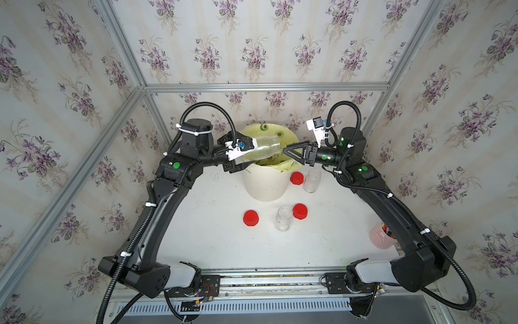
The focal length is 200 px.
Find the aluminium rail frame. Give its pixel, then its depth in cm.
(282, 289), 74.1 cm
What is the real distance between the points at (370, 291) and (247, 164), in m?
0.668
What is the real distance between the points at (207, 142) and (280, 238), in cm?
58.6
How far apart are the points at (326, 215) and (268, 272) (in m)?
0.367
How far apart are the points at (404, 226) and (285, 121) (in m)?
0.835
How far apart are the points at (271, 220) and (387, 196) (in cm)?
53.5
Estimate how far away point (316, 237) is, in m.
0.863
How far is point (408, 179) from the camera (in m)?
0.900
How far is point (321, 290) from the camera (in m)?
0.742
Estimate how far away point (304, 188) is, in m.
1.030
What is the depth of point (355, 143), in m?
0.513
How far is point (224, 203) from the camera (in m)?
0.971
